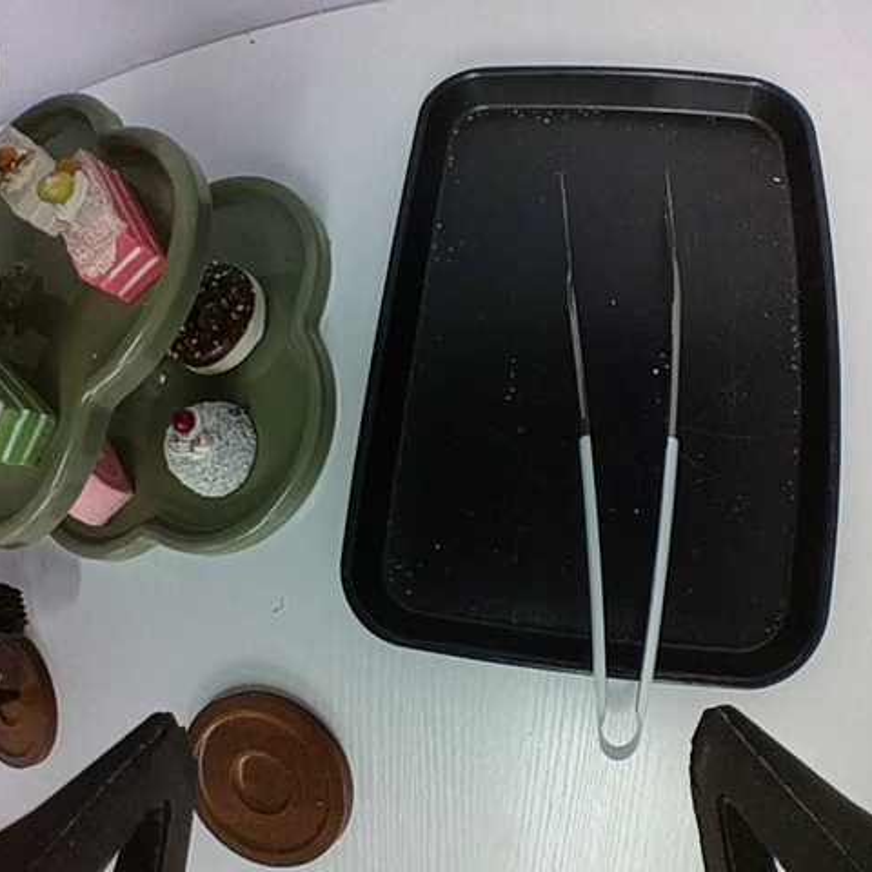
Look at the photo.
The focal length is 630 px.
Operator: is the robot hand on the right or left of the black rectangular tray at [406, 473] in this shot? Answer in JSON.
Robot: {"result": "right"}
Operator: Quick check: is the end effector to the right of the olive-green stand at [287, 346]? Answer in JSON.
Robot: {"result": true}
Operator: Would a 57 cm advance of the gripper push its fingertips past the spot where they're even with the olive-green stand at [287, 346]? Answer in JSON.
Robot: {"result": true}
